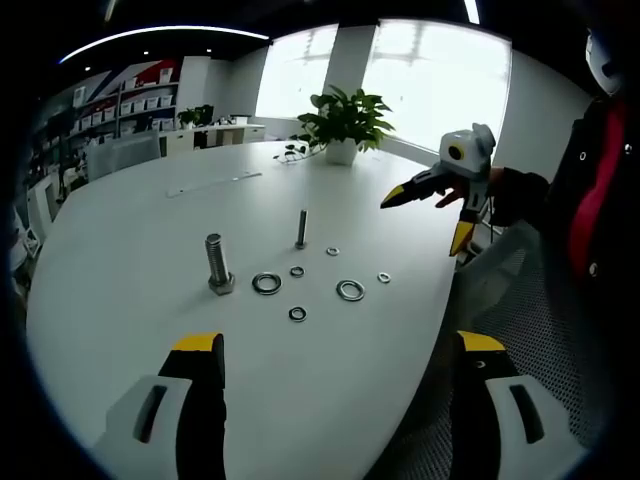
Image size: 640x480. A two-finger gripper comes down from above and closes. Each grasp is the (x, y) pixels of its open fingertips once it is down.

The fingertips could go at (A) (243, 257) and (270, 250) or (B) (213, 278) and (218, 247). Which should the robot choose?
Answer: B

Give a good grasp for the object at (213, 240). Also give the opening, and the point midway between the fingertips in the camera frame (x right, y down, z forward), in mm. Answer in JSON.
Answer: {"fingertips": [[188, 267], [247, 258]], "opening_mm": 67, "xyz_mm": [-122, 20, 202]}

